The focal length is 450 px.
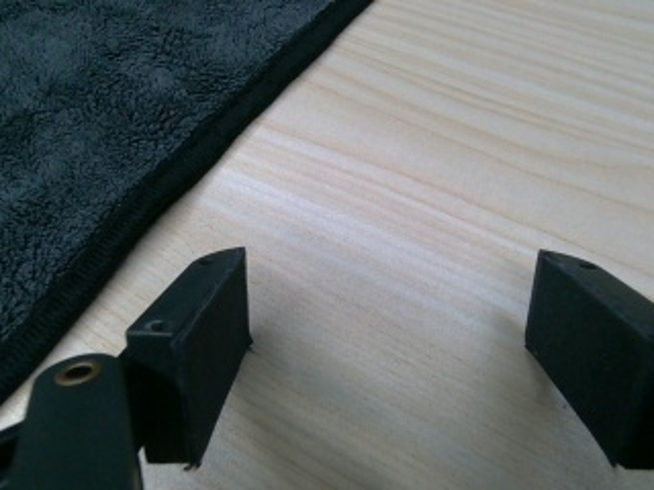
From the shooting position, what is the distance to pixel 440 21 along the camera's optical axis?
6.65 inches

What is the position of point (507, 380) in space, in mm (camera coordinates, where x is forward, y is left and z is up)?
(100, -42, -31)

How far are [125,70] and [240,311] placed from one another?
113 millimetres

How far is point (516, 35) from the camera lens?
16.3 centimetres

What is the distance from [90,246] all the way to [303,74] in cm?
8.8

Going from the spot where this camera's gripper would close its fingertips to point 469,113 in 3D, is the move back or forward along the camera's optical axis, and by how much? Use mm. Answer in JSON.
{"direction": "forward", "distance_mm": 31}

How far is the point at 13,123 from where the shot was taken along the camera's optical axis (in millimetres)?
131

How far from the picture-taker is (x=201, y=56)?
155 millimetres

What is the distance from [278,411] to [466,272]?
0.058 meters

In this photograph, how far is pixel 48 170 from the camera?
0.383 feet

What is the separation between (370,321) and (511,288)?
37 mm

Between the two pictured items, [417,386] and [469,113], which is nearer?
[417,386]

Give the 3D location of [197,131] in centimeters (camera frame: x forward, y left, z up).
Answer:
(13.8, 4.0, 3.5)

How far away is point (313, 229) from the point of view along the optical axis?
12.3cm

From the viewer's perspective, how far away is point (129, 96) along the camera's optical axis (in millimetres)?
139

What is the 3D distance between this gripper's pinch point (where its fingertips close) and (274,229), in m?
0.032

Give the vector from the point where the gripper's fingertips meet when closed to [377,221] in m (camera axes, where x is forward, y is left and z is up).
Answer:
(0.011, -0.001, 0.013)

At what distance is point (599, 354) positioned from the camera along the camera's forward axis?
6.7cm

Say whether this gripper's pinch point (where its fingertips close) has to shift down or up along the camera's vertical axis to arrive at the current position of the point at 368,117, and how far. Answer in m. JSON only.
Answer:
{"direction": "up", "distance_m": 0.048}

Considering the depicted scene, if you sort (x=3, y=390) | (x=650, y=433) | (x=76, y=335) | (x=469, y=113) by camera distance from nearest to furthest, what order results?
(x=650, y=433), (x=3, y=390), (x=76, y=335), (x=469, y=113)

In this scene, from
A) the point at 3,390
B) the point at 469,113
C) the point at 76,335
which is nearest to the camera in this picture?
the point at 3,390

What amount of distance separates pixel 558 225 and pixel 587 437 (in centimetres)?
5.5

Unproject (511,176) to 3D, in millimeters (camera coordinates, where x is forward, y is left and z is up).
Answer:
(130, -55, 20)

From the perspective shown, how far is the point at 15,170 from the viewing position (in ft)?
0.384

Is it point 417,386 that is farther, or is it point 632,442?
point 417,386

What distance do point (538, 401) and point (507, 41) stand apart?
12.9 cm
